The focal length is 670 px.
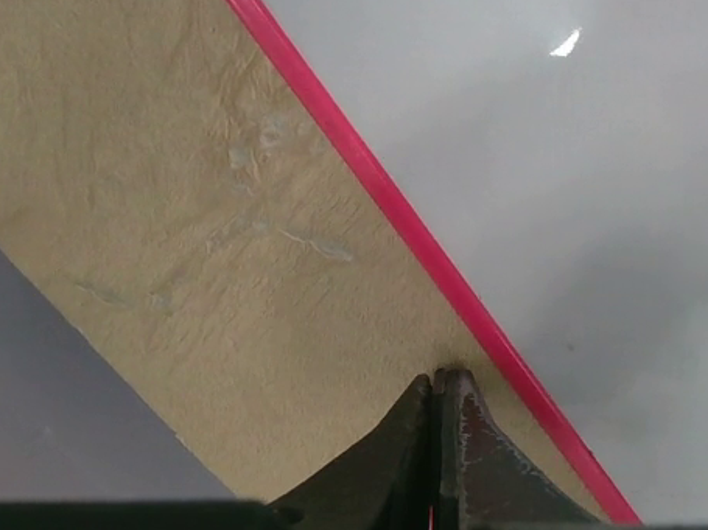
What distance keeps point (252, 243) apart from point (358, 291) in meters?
0.026

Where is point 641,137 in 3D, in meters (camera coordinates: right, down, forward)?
(0.051, -0.023, 0.111)

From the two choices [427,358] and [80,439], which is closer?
[427,358]

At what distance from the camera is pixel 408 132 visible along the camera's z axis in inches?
5.05

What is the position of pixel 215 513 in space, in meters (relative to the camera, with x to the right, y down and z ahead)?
(-0.007, 0.013, 0.036)

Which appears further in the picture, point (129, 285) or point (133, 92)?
point (129, 285)

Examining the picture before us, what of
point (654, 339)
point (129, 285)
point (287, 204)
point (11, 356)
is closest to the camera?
point (654, 339)

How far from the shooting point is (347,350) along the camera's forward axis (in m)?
0.156

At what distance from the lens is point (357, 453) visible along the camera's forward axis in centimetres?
10.1

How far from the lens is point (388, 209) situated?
0.137 m

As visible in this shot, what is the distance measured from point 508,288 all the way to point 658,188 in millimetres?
36

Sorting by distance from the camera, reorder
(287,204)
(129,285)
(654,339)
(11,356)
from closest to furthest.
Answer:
(654,339) → (287,204) → (129,285) → (11,356)

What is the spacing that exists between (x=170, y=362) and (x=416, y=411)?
0.081 m

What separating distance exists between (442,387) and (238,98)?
74 mm

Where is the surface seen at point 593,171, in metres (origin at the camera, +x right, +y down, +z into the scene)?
(0.044, -0.017, 0.117)

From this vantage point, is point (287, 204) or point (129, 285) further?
point (129, 285)

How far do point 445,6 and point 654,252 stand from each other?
0.059 m

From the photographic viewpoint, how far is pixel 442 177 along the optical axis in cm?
12.9

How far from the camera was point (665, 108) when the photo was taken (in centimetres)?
10.7

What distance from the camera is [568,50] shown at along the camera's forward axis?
0.111 metres

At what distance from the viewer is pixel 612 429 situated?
0.451 feet

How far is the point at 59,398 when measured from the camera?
20.1 centimetres

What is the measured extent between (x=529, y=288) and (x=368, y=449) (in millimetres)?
50
